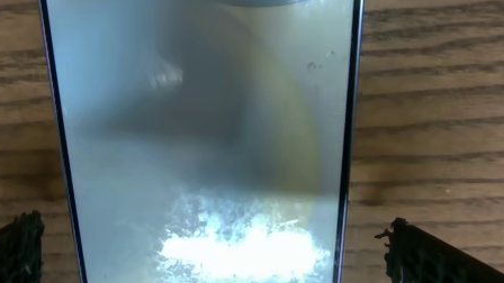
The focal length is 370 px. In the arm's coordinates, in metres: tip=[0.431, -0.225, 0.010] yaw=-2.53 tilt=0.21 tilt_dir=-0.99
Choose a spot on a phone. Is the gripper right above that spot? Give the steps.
Phone: pixel (201, 0)
Where the gripper would land: (215, 224)
Offset right in the picture ≈ -0.003 m
Offset up in the picture ≈ 0.061 m
Picture right, in the arm's axes = (cos(yaw), sin(yaw)) = (cos(-2.53), sin(-2.53)) = (-0.819, -0.574)
Picture up, in the arm's axes = (-sin(yaw), cos(yaw)) = (0.574, -0.819)
Move = offset right × picture right + offset up × picture up = -0.003 × (-0.819, -0.574) + 0.061 × (0.574, -0.819) = (0.037, -0.048) m
New position = tip + move = (0.431, -0.225) + (0.037, -0.048) = (0.468, -0.273) m
Length of the move = √(0.037² + (-0.048)²) = 0.061 m
Lined up (within 0.02 m)? 0.061 ≥ 0.02, so no
